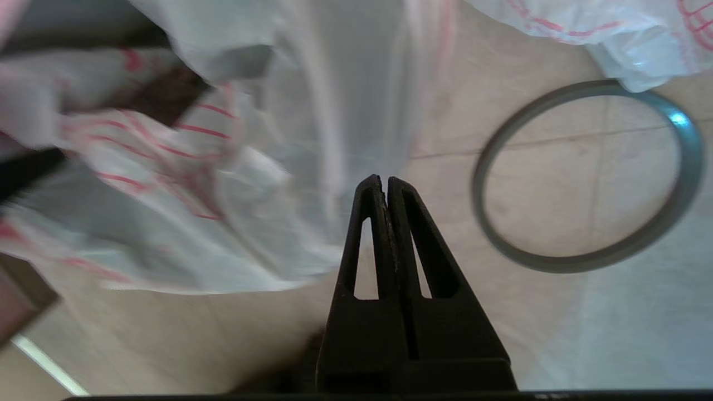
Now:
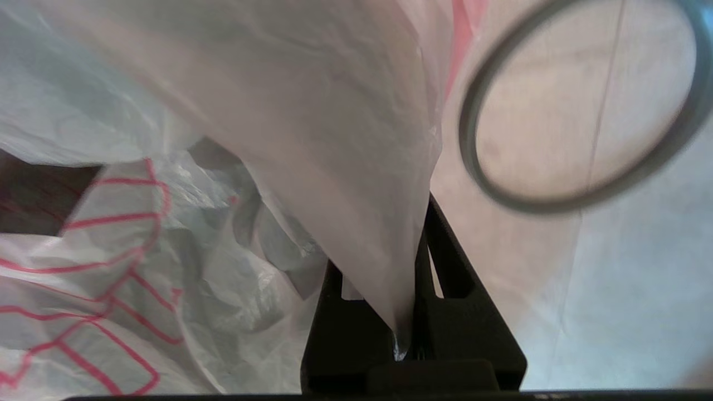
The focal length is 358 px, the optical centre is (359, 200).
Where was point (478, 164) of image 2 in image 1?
[488, 219]
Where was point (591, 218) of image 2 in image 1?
[595, 280]
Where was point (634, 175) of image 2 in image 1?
[632, 245]
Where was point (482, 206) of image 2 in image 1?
[491, 257]
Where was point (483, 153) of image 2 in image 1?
[492, 211]
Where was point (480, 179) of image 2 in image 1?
[490, 232]
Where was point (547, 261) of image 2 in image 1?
[554, 317]
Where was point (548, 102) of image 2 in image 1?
[548, 174]
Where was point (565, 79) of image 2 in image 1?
[562, 158]
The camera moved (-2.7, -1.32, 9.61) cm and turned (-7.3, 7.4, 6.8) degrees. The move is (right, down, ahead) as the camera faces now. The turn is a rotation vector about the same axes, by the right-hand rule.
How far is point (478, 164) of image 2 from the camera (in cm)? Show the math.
Same point in image 1: (488, 219)
Lens distortion: small
With the camera's turn undone = (488, 219) rotated by (7.3, -7.4, -6.8) degrees = (437, 161)
Disparity in x = 437 − 478 = -41 px
Pixels from centre = 437 − 359 = 78 px
Depth = (focal length × move right − pixels from centre × move ahead) / disparity = (358 × (-2.7) − 78 × 9.61) / (-41) = (-966.6 − 749.58) / (-41) = -1716.18 / (-41) = 41.9 cm
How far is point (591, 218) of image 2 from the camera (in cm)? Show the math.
Same point in image 1: (595, 280)
Lens distortion: small
With the camera's turn undone = (595, 280) rotated by (7.3, -7.4, -6.8) degrees = (535, 206)
Disparity in x = 535 − 591 = -56 px
Pixels from centre = 535 − 359 = 176 px
Depth = (focal length × move right − pixels from centre × move ahead) / disparity = (358 × (-2.7) − 176 × 9.61) / (-56) = (-966.6 − 1691.36) / (-56) = -2657.96 / (-56) = 47.5 cm
